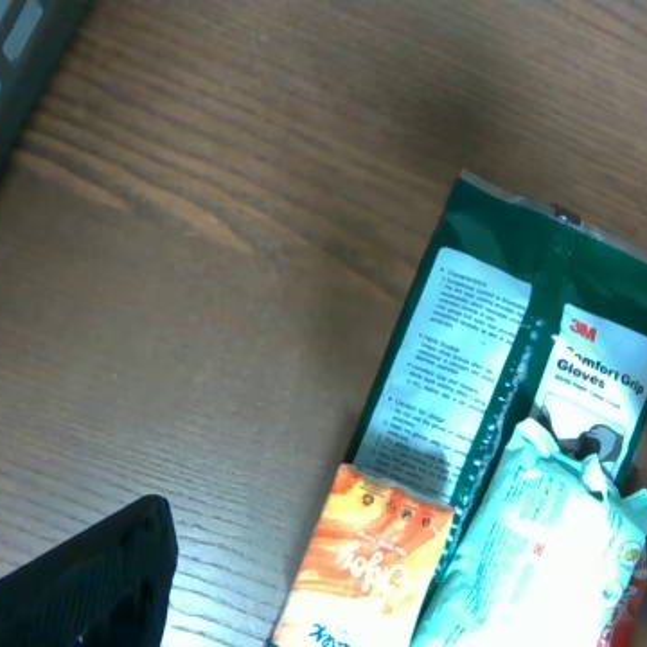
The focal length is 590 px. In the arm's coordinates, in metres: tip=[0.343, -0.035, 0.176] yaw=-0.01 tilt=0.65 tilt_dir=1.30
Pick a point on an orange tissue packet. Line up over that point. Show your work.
Orange tissue packet: at (378, 541)
Going straight down, the gripper lands at: (328, 459)
Error right in the image ≈ 0.017 m
Error up in the image ≈ -0.030 m
Image right, in the arm's axes = (cos(yaw), sin(yaw)) = (cos(-0.01), sin(-0.01)) = (1.000, -0.010)
Image up, in the arm's axes = (-sin(yaw), cos(yaw)) = (0.010, 1.000)
Move = error right × image right + error up × image up = 0.017 × (1.000, -0.010) + (-0.030) × (0.010, 1.000) = (0.017, -0.030) m
Target = tip + move = (0.343, -0.035) + (0.017, -0.030) = (0.360, -0.065) m
Distance to move = √(0.017² + (-0.030)²) = 0.034 m
Lined up already (within 0.02 m)? 0.034 ≥ 0.02, so no
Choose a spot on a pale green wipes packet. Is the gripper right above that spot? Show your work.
Pale green wipes packet: at (550, 550)
Going straight down, the gripper lands at: (328, 459)
Error right in the image ≈ 0.092 m
Error up in the image ≈ -0.036 m
Image right, in the arm's axes = (cos(yaw), sin(yaw)) = (cos(-0.01), sin(-0.01)) = (1.000, -0.010)
Image up, in the arm's axes = (-sin(yaw), cos(yaw)) = (0.010, 1.000)
Move = error right × image right + error up × image up = 0.092 × (1.000, -0.010) + (-0.036) × (0.010, 1.000) = (0.092, -0.037) m
Target = tip + move = (0.343, -0.035) + (0.092, -0.037) = (0.435, -0.072) m
Distance to move = √(0.092² + (-0.037)²) = 0.099 m
Lined up (within 0.02 m)? 0.099 ≥ 0.02, so no
